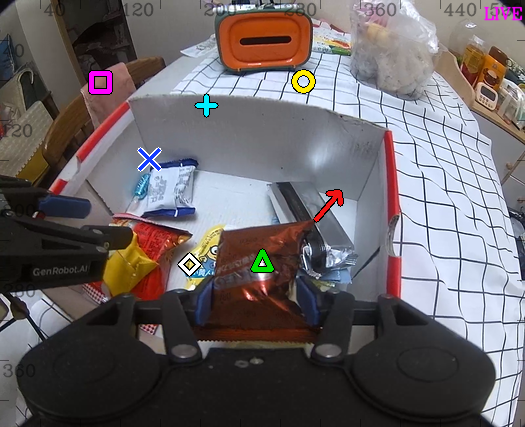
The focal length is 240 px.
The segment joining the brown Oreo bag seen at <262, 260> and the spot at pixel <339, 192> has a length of 16.9 centimeters.
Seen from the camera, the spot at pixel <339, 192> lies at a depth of 26.5 centimeters.
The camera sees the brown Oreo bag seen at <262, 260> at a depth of 13.2 centimeters.
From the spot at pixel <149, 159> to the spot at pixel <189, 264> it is 16.8 centimeters.
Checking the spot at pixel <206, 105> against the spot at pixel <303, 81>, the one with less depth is the spot at pixel <206, 105>.
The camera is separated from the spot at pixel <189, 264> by 22.8 centimeters.
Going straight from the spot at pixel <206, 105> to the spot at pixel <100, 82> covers 51.5 centimeters.
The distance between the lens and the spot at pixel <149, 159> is 30.3 centimeters.
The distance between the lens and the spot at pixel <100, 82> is 47.0 centimeters.
